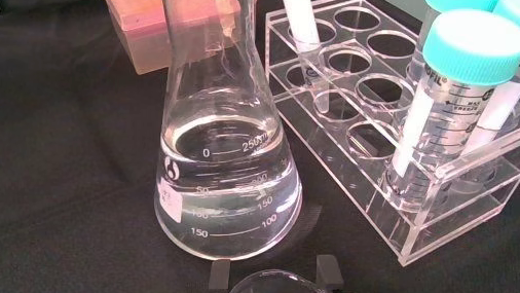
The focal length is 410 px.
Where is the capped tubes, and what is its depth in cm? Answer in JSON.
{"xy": [465, 71], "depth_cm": 14.6}
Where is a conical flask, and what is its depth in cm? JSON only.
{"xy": [223, 144], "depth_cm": 18.0}
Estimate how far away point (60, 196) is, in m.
0.251
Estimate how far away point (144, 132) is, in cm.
29.1
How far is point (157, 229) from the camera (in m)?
0.233
